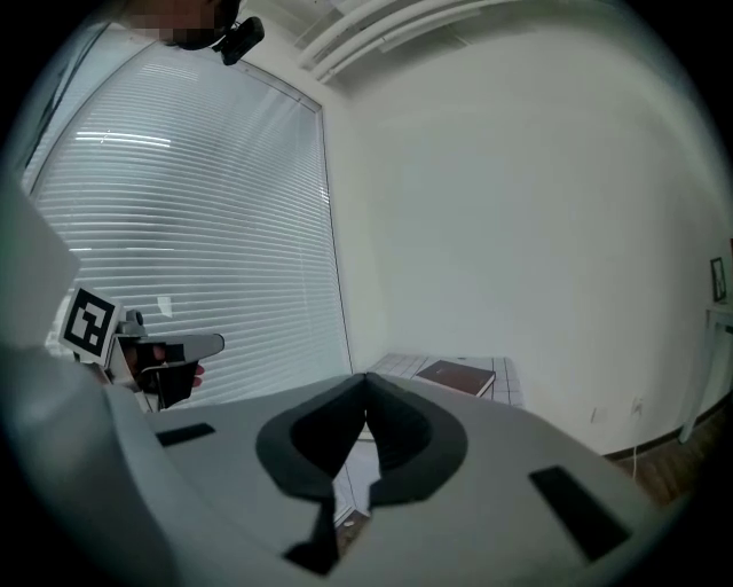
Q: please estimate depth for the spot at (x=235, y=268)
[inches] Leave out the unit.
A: 17.1
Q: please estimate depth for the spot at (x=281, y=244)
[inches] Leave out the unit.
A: 22.1
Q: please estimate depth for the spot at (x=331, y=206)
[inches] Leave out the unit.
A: 29.4
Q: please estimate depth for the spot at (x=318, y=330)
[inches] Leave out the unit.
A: 25.2
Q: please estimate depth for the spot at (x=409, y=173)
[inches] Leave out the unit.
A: 31.0
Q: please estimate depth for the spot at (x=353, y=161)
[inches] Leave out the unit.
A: 36.8
